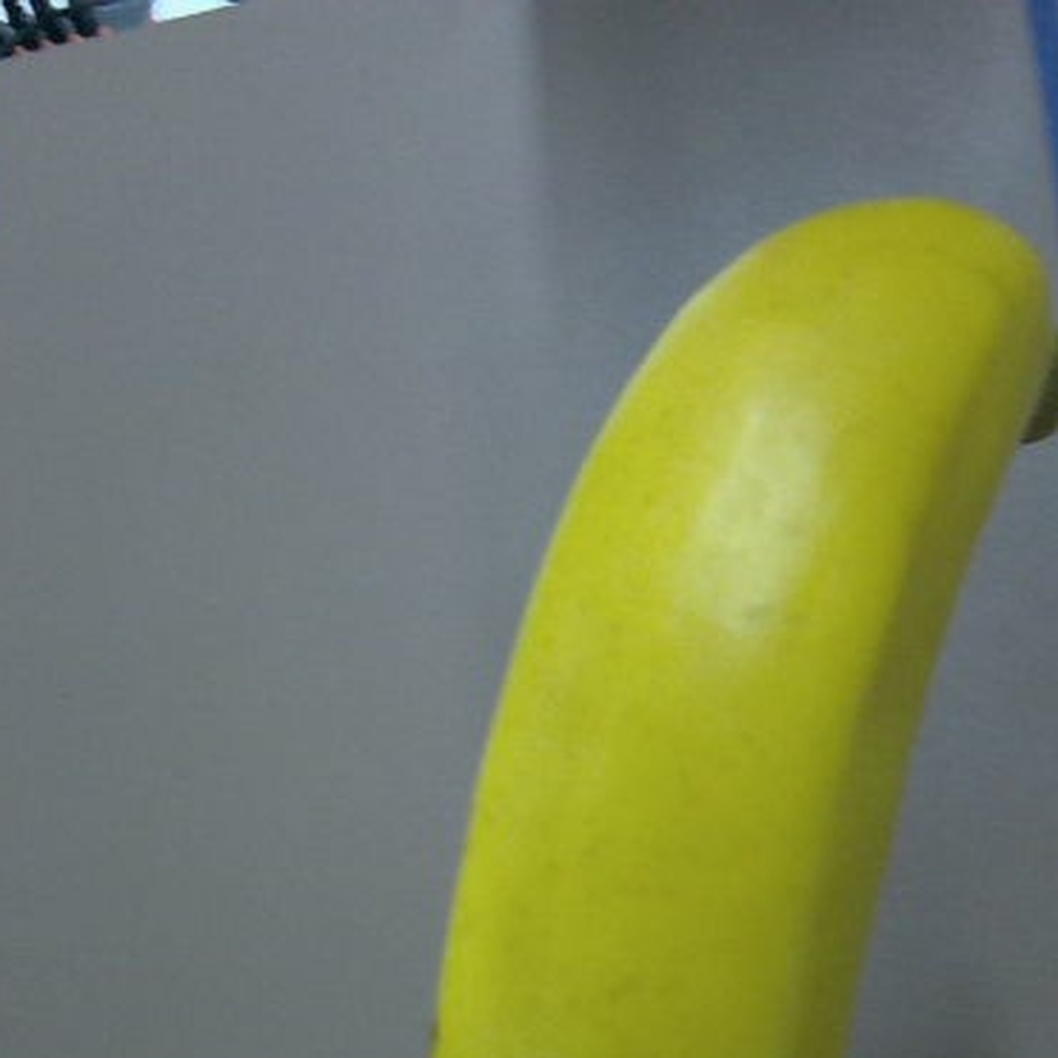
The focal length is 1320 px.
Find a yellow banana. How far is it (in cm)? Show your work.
Pixel: (691, 771)
Edge pixels: (491, 732), (889, 845)
Span in pixels = sqrt((889 - 491)^2 + (845 - 732)^2) = 414 px
Actual span ≈ 3.8 cm
Distance from the camera = focal length * actual span / span in pixels = 1320 * 3.8 / 414 = 12.1 cm
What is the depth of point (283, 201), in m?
0.476
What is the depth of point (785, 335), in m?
0.126
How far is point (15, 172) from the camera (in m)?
0.515
